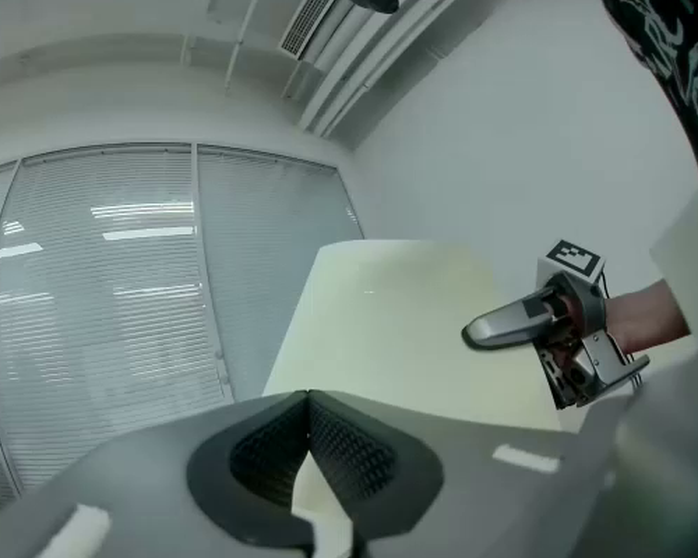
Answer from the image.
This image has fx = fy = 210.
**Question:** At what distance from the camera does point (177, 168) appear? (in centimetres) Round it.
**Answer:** ~67 cm

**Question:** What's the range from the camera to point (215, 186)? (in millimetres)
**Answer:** ~752 mm

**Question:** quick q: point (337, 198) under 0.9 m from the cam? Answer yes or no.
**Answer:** No

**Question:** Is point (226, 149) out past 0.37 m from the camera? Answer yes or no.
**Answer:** Yes

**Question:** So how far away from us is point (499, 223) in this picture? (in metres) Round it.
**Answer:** ~1.17 m

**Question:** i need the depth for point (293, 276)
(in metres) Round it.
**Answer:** ~0.85 m

